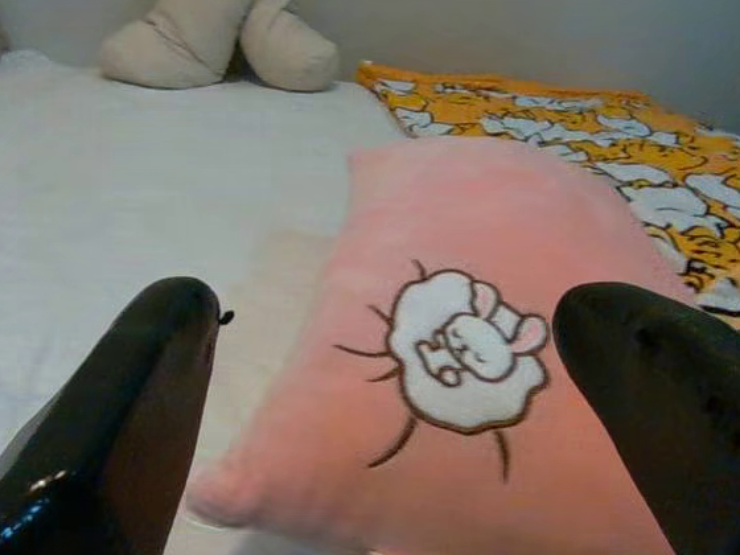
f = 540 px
estimated width of the sheep (cm) = 6.9
